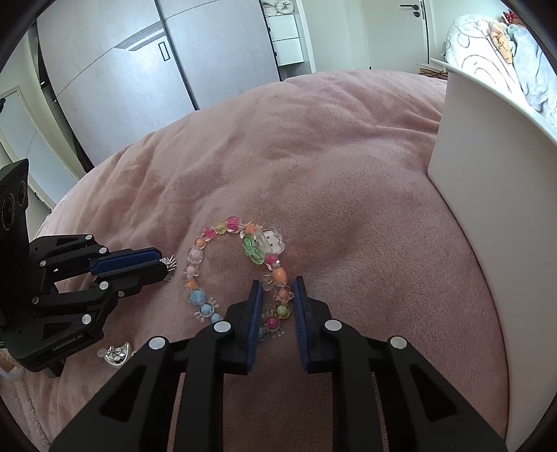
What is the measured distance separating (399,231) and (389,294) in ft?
0.137

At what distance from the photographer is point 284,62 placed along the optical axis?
1148 mm

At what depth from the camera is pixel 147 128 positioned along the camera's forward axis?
1.122 meters

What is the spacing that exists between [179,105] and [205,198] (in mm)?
1345

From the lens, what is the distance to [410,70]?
1.138 m

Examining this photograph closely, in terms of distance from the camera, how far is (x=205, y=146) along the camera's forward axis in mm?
214

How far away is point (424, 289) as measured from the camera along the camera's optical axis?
94 mm

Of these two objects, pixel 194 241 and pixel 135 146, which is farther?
pixel 135 146

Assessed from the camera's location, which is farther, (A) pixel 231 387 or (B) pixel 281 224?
(B) pixel 281 224

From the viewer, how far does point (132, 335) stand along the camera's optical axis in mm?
111

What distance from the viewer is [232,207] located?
6.09 inches

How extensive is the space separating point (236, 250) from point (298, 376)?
0.082m

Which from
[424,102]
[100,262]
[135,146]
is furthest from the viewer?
[135,146]

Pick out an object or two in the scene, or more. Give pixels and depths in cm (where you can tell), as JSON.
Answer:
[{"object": "brooch", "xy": [170, 263], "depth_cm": 13.9}, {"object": "beaded bracelet", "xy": [237, 268]}]

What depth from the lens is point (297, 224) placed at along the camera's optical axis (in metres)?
0.133

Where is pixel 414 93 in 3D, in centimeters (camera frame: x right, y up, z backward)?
(20.0, 20.3, -21.8)

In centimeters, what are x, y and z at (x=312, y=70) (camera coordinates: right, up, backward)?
(24.0, 111.5, -116.8)

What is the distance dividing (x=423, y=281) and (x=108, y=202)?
31.0 cm
